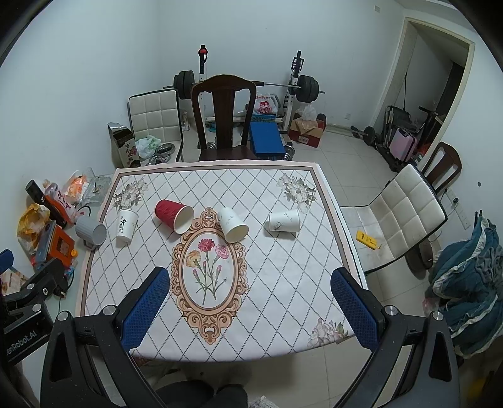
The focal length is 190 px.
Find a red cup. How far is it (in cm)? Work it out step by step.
Location: (175, 214)
Endpoints: (169, 227), (177, 202)
Apparent size = √((177 − 169)² + (227 − 202)²) = 26 px
Actual size ≈ 7.4 cm
Depth = focal length × actual size / apparent size = 190 × 7.4 / 26 = 54.1 cm
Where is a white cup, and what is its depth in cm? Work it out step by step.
Location: (234, 230)
Endpoints: (218, 212), (241, 238)
Apparent size = √((241 − 218)² + (238 − 212)²) = 35 px
Actual size ≈ 10.4 cm
Depth = focal length × actual size / apparent size = 190 × 10.4 / 35 = 56.5 cm
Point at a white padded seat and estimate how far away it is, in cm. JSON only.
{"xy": [407, 211], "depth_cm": 81.3}
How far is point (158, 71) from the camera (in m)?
1.483
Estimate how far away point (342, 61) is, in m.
1.652
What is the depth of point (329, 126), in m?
2.517
